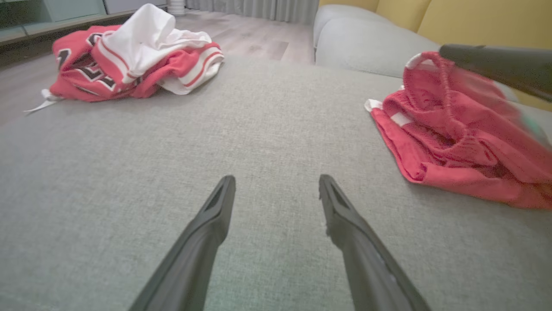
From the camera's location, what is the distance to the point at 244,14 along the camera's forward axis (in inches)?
125.69

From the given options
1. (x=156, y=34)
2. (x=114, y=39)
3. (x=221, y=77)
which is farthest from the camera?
(x=221, y=77)

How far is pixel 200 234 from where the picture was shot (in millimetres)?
73

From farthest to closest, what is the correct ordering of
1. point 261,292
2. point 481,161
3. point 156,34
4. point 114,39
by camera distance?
point 156,34
point 114,39
point 481,161
point 261,292

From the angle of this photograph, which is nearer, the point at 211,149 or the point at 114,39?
the point at 211,149

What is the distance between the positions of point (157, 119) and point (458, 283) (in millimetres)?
282

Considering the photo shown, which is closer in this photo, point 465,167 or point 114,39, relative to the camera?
point 465,167

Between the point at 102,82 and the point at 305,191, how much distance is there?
247 mm

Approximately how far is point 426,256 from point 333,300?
0.07 metres

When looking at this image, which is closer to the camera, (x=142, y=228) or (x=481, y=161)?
(x=142, y=228)

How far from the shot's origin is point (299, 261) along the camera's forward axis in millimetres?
134

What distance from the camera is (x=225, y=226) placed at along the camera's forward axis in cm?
8.7

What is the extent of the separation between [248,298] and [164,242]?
2.55 inches

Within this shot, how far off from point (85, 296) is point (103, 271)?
0.049 feet

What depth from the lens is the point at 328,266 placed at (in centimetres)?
13.3

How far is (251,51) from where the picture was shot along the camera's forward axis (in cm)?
175.3

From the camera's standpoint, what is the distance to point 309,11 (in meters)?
3.06

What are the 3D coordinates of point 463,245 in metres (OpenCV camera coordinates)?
(0.135, 0.058, 0.145)

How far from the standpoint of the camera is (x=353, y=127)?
22.8cm

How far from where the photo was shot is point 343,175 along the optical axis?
180 millimetres

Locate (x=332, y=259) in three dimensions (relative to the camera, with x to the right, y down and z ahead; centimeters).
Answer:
(3.6, 6.1, 13.5)

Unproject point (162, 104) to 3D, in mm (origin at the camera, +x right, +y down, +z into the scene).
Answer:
(-128, -68, 235)

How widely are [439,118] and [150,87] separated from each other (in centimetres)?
29.7
